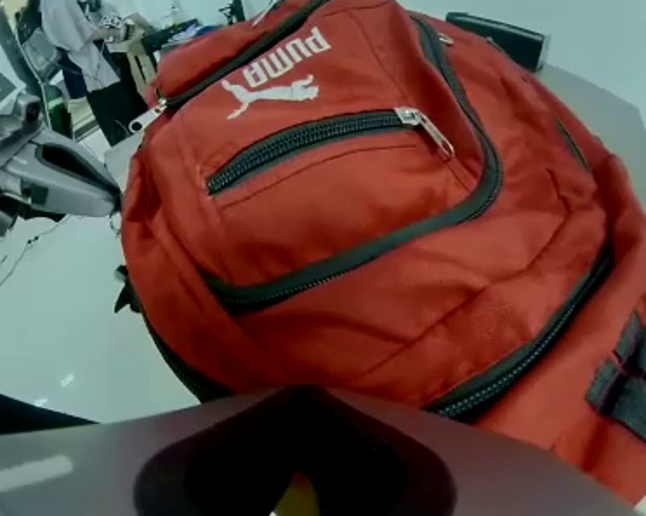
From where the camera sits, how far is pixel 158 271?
0.137 metres

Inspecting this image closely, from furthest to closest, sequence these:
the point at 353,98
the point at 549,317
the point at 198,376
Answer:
the point at 353,98, the point at 198,376, the point at 549,317

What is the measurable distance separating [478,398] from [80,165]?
1.108 ft

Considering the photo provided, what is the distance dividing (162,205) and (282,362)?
125 millimetres

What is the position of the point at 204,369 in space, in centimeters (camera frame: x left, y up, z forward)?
(6.3, -6.0, 12.5)

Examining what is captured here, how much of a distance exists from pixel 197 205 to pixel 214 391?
0.334 ft

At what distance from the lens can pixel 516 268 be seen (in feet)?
0.369

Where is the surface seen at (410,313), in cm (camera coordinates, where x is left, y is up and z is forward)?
(-3.9, -2.4, 11.1)

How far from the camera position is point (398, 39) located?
5.97 inches

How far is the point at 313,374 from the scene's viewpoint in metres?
0.112

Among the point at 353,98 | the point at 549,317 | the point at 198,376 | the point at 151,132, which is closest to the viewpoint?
the point at 549,317

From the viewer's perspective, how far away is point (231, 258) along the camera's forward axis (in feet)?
0.419

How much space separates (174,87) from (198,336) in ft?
0.714

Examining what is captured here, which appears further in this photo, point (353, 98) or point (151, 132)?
point (151, 132)

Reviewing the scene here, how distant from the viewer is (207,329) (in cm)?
11.8

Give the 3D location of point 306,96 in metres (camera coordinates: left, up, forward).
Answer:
(0.009, 0.100, 0.147)

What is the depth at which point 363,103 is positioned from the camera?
14.5cm

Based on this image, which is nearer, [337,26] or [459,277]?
[459,277]

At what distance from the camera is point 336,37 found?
0.479 ft

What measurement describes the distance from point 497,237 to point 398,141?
75 millimetres

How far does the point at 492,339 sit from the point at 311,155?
0.389 ft

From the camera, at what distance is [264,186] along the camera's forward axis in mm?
128

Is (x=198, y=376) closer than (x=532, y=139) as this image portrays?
Yes
